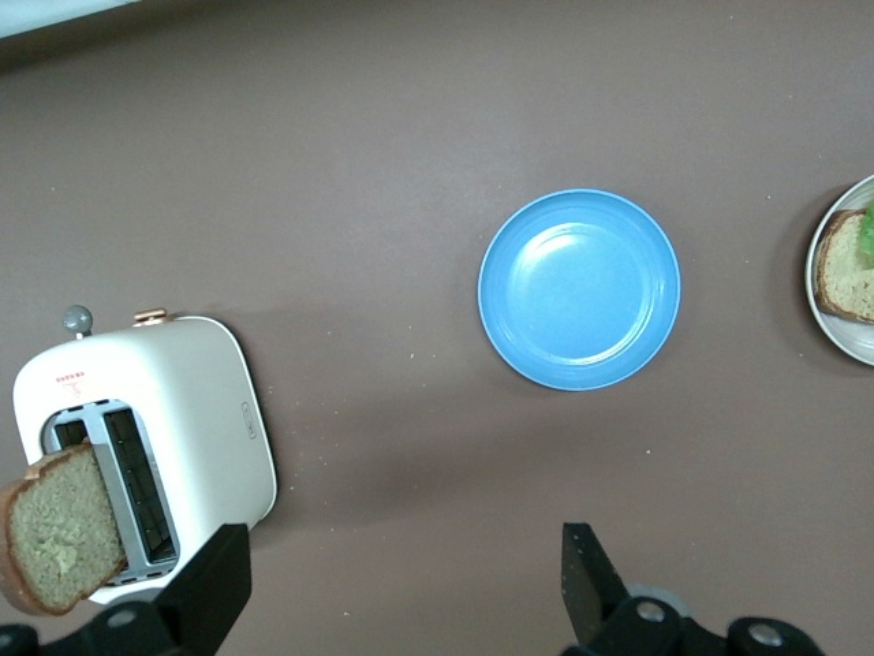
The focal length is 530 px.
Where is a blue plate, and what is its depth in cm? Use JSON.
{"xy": [581, 272], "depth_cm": 53.3}
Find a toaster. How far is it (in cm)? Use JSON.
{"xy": [159, 392], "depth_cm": 41.2}
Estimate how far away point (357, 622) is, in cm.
59.3
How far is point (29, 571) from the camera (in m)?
0.354
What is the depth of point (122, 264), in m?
0.562
